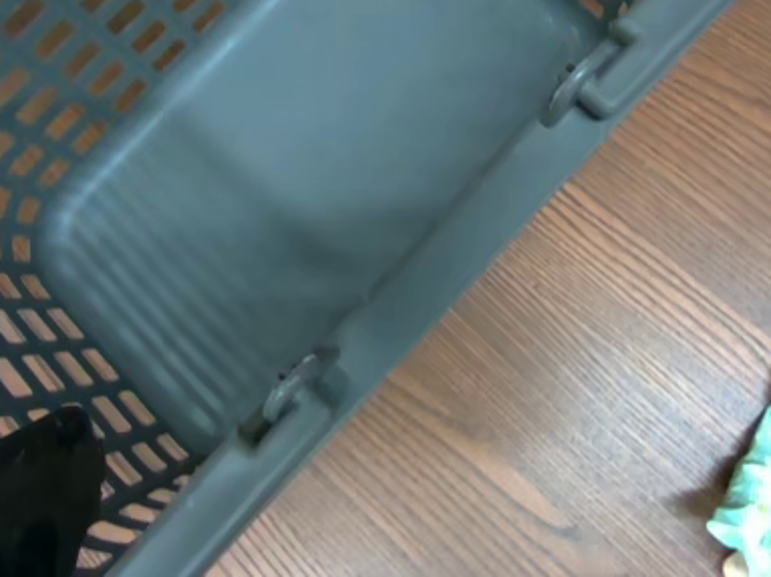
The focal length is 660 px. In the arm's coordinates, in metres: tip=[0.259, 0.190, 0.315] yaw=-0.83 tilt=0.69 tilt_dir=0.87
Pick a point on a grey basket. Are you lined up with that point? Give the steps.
Grey basket: pixel (361, 51)
Where the gripper would land if it went straight down: (476, 391)
Offset right in the image ≈ -0.074 m
Offset up in the image ≈ 0.224 m
Image right, in the arm's axes = (cos(yaw), sin(yaw)) = (cos(-0.83), sin(-0.83)) = (0.675, -0.738)
Image up, in the arm's axes = (-sin(yaw), cos(yaw)) = (0.738, 0.675)
Move = offset right * image right + offset up * image up = -0.074 * (0.675, -0.738) + 0.224 * (0.738, 0.675) = (0.115, 0.206) m
Goal = tip + move = (0.259, 0.190) + (0.115, 0.206) = (0.374, 0.396) m
Distance to move = sqrt(0.115^2 + 0.206^2) = 0.236 m
Lined up (within 0.02 m)? 0.236 >= 0.02, so no
